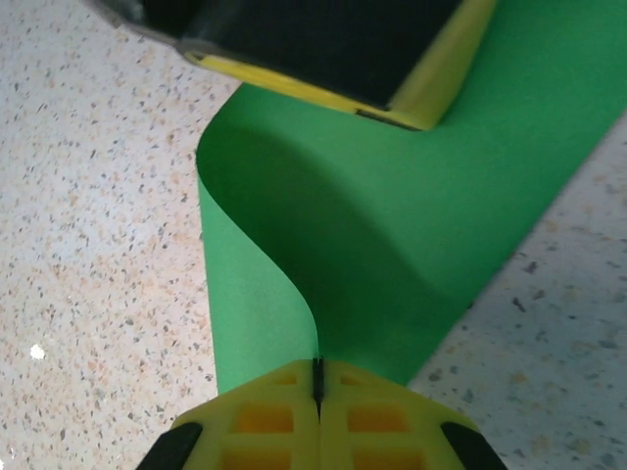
The range from the camera to the surface at 48,285 is eighteen centimetres.
Along the camera's viewing axis, the surface at 464,277 is eleven centimetres out.
Of the surface at 545,390 and the surface at 339,131, the one farther from the camera is the surface at 339,131.
The surface at 397,281 is at a depth of eleven centimetres.
The vector from the surface at 545,390 to the surface at 325,81 has a length of nine centimetres.
The picture puts the surface at 325,81 at a depth of six centimetres.
The depth of the surface at 297,174 is thirteen centimetres.
